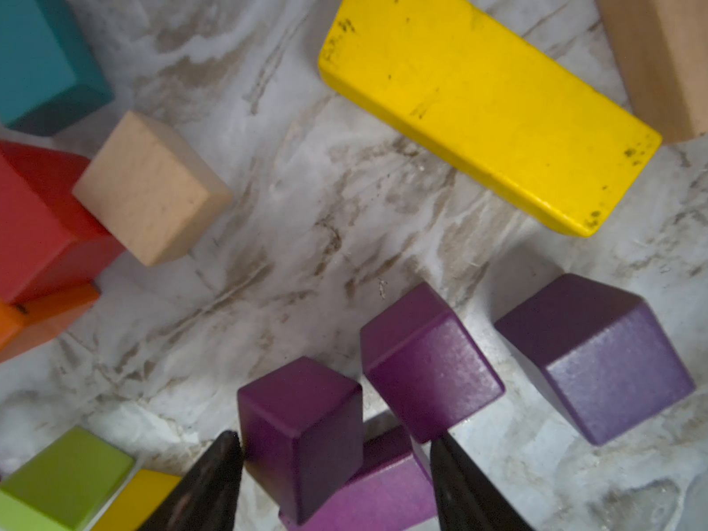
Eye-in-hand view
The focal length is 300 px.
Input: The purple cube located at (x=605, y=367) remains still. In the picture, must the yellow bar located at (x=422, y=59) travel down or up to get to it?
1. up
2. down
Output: 2. down
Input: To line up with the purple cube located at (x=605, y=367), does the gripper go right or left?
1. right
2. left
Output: 1. right
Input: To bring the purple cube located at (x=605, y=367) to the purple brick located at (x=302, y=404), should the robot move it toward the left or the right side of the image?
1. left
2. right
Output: 1. left
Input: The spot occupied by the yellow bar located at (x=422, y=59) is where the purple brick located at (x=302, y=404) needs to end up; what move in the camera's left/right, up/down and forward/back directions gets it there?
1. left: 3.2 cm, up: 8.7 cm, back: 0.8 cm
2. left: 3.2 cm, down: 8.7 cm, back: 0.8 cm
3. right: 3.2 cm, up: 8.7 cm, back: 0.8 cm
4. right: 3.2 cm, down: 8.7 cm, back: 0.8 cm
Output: 3. right: 3.2 cm, up: 8.7 cm, back: 0.8 cm
